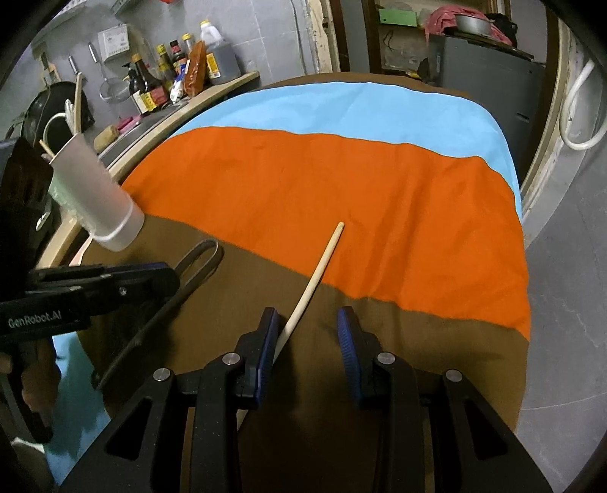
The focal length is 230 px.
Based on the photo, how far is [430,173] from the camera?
0.556 ft

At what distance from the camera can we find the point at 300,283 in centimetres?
13.6

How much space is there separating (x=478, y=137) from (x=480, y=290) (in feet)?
0.61

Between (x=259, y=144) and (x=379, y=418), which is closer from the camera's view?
(x=379, y=418)

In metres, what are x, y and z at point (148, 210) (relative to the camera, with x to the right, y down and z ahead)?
(-0.178, -0.052, 0.219)

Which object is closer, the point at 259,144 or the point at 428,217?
the point at 428,217

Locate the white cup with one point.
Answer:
[102, 197]

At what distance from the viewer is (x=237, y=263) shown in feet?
0.50

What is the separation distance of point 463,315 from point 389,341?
49 millimetres

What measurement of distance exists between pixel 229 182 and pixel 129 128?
835 millimetres

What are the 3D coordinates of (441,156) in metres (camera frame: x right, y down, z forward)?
(0.128, -0.094, 0.178)

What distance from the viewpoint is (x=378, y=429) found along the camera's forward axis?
86mm

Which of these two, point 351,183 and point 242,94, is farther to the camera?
point 242,94

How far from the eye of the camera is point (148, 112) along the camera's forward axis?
0.61m

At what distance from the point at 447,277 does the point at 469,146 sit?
0.16 meters

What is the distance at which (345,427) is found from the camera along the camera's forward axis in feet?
0.29

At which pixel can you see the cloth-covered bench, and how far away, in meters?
(417,334), 0.109 meters

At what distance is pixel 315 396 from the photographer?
0.330 ft

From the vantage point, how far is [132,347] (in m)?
0.13
